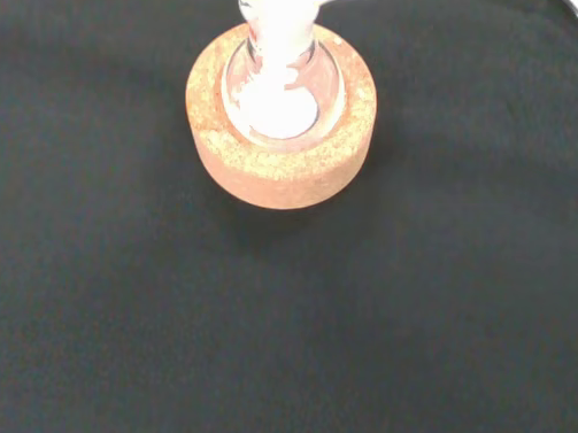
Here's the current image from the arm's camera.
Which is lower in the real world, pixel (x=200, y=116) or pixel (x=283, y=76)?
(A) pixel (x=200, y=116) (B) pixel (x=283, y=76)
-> A
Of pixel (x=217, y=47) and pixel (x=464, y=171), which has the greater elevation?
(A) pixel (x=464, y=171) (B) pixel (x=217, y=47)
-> B
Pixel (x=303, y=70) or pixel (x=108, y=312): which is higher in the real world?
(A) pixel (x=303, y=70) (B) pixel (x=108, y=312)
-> A
